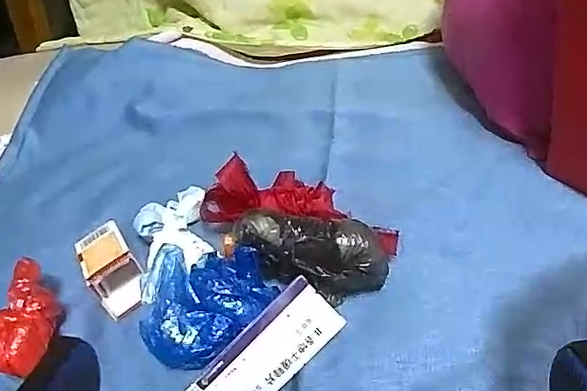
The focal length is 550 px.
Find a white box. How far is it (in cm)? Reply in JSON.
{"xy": [264, 358], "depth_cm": 33.9}
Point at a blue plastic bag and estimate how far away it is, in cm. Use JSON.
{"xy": [202, 310], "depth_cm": 36.3}
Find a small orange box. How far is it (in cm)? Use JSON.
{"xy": [109, 270], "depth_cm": 42.8}
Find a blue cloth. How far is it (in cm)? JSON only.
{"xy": [401, 141], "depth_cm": 59.7}
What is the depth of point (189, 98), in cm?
77.8
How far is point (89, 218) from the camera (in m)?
0.572
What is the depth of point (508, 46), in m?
0.532
